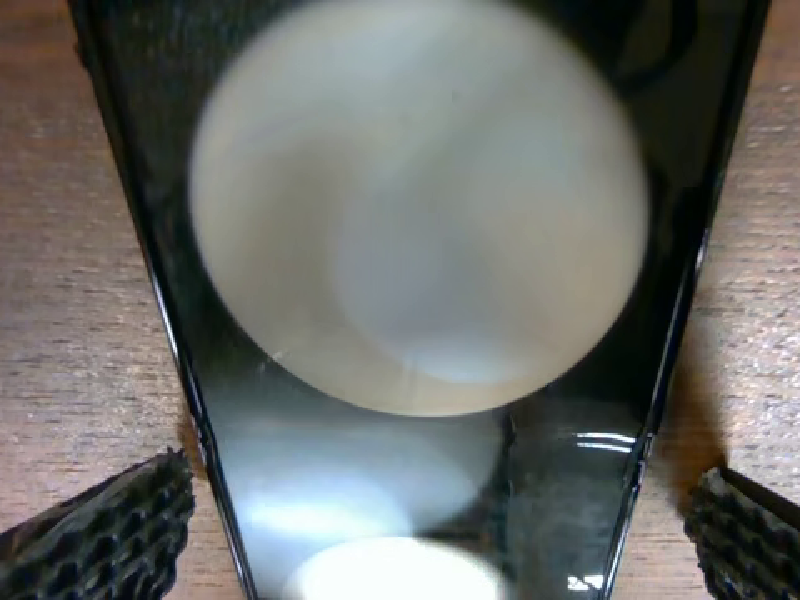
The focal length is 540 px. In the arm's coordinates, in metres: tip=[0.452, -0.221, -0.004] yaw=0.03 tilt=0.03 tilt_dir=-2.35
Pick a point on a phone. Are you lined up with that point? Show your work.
Phone: at (509, 480)
Where the gripper would land: (446, 492)
Error right in the image ≈ 0.011 m
Error up in the image ≈ 0.003 m
Image right, in the arm's axes = (cos(yaw), sin(yaw)) = (cos(0.03), sin(0.03)) = (1.000, 0.030)
Image up, in the arm's axes = (-sin(yaw), cos(yaw)) = (-0.030, 1.000)
Move = error right · image right + error up · image up = 0.011 · (1.000, 0.030) + 0.003 · (-0.030, 1.000) = (0.011, 0.003) m
Target = tip + move = (0.452, -0.221) + (0.011, 0.003) = (0.463, -0.218) m
Length of the move = √(0.011² + 0.003²) = 0.011 m
Lined up (within 0.02 m)? 0.011 < 0.02, so yes
